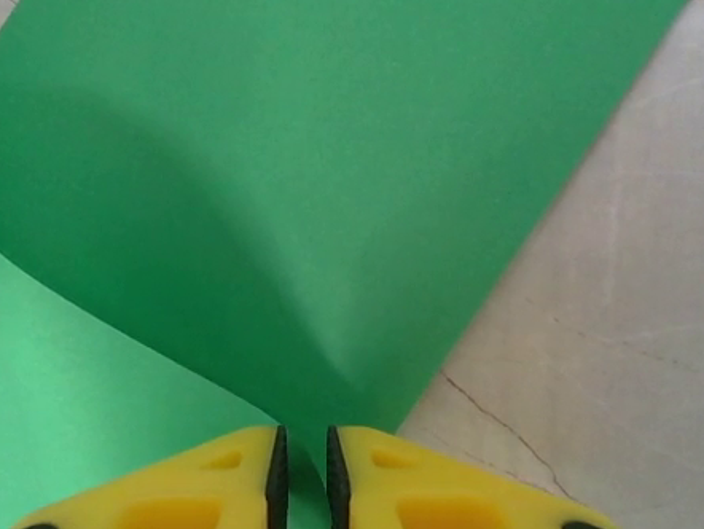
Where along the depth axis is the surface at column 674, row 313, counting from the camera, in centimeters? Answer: ~8.8 centimeters
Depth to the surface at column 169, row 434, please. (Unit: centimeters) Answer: ~12.1 centimeters
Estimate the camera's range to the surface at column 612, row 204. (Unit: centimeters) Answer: ~8.7 centimeters
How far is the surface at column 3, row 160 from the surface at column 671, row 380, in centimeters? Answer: ~12.6 centimeters
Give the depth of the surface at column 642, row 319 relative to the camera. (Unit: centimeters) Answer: ~8.9 centimeters
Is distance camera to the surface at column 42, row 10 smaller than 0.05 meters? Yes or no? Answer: No
